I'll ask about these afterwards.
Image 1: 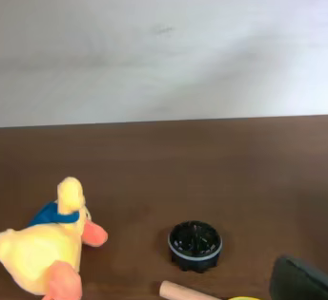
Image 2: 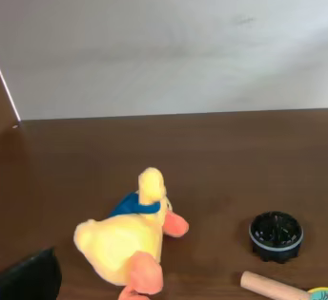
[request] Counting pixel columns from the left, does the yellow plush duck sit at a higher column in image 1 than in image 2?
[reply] no
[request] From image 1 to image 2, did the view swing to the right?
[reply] no
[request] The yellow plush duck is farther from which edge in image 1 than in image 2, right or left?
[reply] right
